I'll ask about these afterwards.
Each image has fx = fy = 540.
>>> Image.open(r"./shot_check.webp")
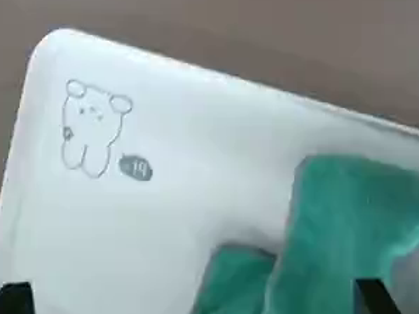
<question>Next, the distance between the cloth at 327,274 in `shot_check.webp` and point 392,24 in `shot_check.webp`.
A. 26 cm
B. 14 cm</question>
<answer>B.</answer>
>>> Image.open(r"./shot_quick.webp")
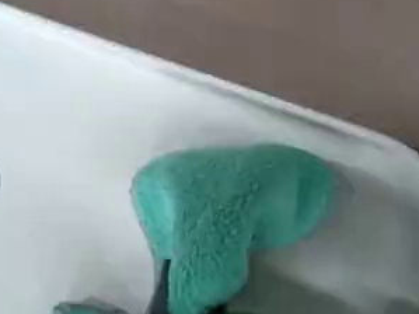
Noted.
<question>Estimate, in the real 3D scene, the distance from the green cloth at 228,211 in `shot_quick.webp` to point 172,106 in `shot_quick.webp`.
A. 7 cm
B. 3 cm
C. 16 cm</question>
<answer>A.</answer>
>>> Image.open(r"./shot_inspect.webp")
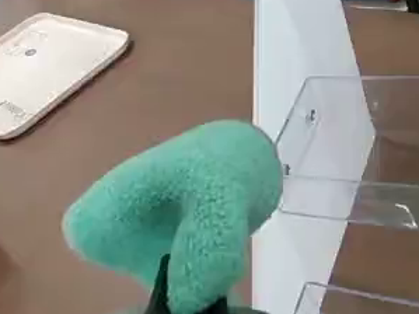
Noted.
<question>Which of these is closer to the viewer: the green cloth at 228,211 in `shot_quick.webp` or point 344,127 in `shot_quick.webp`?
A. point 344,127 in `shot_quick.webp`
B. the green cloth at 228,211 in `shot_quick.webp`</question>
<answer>B.</answer>
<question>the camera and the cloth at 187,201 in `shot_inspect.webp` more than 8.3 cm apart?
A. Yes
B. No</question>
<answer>A.</answer>
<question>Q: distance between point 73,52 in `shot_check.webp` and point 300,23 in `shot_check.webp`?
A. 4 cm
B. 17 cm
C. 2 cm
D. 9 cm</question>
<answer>B.</answer>
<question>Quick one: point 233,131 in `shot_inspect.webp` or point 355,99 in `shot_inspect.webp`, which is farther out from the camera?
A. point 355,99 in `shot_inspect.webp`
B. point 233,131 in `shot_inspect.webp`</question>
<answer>A.</answer>
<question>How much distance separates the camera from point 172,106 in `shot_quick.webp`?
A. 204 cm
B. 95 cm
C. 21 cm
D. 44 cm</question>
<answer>C.</answer>
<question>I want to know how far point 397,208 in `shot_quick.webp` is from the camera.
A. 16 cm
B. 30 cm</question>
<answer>A.</answer>
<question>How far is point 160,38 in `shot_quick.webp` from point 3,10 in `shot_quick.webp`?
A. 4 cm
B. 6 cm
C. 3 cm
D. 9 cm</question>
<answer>D.</answer>
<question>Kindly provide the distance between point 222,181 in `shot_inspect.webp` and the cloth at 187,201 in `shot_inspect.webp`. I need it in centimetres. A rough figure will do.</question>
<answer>1 cm.</answer>
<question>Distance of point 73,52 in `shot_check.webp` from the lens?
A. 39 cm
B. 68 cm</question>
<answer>A.</answer>
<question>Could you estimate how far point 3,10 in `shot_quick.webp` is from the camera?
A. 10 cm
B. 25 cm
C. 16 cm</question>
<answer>B.</answer>
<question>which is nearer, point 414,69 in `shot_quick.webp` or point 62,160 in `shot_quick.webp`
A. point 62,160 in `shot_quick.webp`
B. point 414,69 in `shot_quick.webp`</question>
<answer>B.</answer>
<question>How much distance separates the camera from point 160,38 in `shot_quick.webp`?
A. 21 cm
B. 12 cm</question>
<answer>A.</answer>
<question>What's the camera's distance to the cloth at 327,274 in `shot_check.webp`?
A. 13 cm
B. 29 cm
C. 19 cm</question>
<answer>B.</answer>
